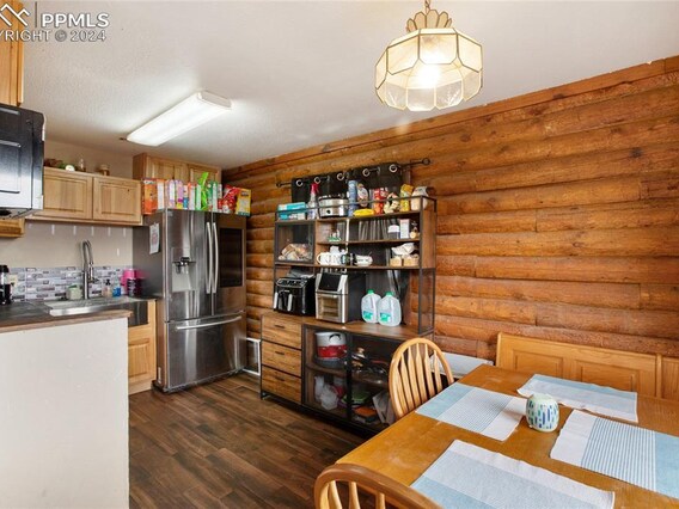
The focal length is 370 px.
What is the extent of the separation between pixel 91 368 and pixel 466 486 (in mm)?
1658

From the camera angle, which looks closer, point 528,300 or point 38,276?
point 528,300

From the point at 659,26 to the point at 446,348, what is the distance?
2191mm

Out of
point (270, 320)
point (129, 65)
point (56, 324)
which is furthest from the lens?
point (270, 320)

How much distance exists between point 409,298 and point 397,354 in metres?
1.31

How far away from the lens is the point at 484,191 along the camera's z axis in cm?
265

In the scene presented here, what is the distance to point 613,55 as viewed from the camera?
1.98 meters

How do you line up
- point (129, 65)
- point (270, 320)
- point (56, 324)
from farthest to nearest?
1. point (270, 320)
2. point (129, 65)
3. point (56, 324)

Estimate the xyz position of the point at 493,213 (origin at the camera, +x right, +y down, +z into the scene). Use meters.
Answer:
(1.09, -0.29, 2.61)

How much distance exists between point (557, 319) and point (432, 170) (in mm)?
1398

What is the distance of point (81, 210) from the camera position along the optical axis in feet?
11.6

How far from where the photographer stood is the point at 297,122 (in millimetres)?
3055

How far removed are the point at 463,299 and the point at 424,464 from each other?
5.73 ft

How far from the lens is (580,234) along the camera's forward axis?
2.25 m

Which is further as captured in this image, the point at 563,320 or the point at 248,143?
the point at 248,143

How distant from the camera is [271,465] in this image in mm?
2449

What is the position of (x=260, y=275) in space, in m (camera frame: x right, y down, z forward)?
(-0.94, 0.25, 4.35)

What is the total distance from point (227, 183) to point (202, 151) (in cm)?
94

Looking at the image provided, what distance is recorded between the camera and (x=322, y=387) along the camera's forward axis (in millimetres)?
3193

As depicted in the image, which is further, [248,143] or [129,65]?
[248,143]

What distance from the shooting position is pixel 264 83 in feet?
7.65

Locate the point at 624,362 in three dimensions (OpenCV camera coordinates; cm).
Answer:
(163, 62, 209)

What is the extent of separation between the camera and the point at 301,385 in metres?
3.20
